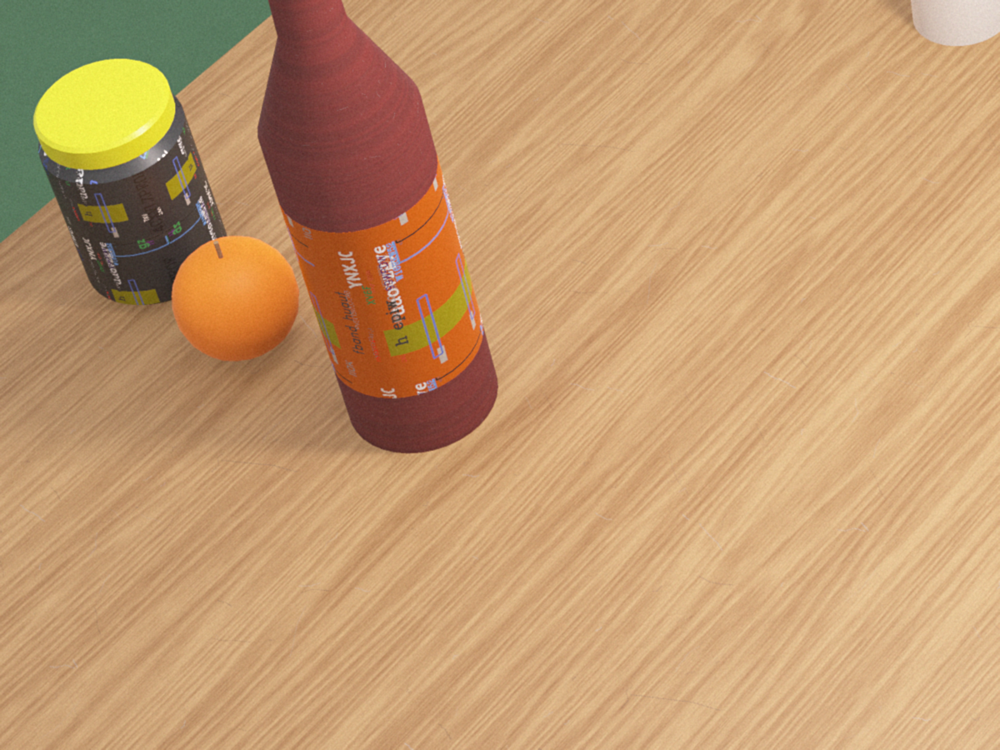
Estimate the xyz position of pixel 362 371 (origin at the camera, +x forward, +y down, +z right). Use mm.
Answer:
(1373, -2, -65)

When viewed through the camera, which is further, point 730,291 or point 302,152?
point 730,291

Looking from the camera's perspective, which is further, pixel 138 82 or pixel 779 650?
pixel 138 82

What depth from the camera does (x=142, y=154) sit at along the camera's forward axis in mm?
1450

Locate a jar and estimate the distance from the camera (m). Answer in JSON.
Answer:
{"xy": [126, 177], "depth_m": 1.448}

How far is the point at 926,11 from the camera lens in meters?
1.534

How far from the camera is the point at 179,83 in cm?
309.5

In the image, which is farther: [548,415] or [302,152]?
[548,415]

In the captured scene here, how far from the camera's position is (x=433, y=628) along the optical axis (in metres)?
1.331

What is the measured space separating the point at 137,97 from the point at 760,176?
0.322m

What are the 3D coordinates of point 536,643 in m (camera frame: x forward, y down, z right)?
(1.314, 0.122, 0.016)

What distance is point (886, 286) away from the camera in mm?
1428

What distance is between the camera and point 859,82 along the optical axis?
153.5 centimetres

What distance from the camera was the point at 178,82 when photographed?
121.89 inches

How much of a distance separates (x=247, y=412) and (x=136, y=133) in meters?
0.149

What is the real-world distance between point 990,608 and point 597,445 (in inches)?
8.45

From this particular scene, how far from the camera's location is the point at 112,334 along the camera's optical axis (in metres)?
1.508

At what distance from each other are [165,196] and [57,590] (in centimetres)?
21.3
